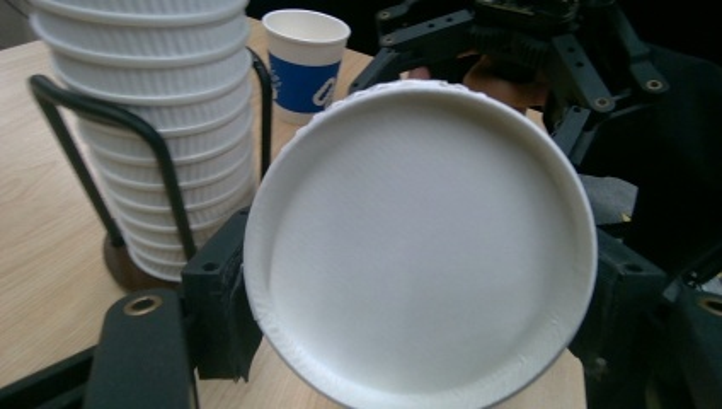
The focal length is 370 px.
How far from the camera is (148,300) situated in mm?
66

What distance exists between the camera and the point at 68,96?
0.138m

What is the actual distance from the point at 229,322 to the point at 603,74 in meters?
0.191

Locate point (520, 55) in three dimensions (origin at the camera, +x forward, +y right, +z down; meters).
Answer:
(0.181, 0.079, -0.073)

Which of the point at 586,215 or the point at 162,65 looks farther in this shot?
the point at 162,65

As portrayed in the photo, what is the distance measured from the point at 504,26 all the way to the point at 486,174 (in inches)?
5.67

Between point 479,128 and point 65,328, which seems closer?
point 479,128

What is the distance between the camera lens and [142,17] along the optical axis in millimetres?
123

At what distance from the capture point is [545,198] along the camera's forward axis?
0.068 meters

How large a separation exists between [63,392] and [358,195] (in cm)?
5.9

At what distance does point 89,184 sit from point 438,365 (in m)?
0.206

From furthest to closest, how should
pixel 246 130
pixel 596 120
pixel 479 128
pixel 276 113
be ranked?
pixel 276 113 > pixel 246 130 > pixel 596 120 > pixel 479 128

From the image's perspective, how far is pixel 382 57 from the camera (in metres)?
0.180

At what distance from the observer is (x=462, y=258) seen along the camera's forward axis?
0.072m

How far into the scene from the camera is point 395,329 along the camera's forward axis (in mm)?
75

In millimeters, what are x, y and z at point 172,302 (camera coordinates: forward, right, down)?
(65, -33, 18)

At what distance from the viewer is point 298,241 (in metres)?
0.074

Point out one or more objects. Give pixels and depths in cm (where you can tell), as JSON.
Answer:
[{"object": "black wire holder", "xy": [68, 145]}, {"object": "single cup", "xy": [305, 57], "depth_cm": 32.6}]
